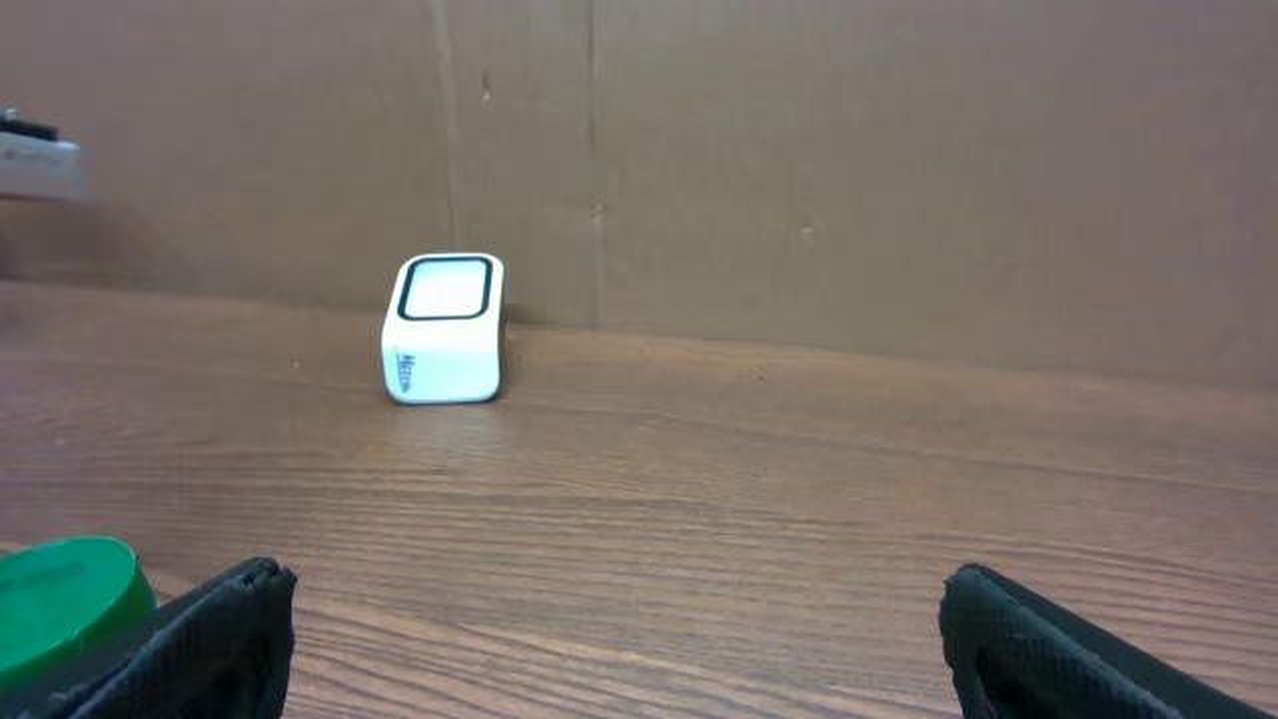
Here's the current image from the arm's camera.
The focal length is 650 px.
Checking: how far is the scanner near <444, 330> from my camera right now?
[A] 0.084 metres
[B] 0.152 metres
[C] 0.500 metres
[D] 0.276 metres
C

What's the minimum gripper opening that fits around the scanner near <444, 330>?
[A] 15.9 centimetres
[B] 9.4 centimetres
B

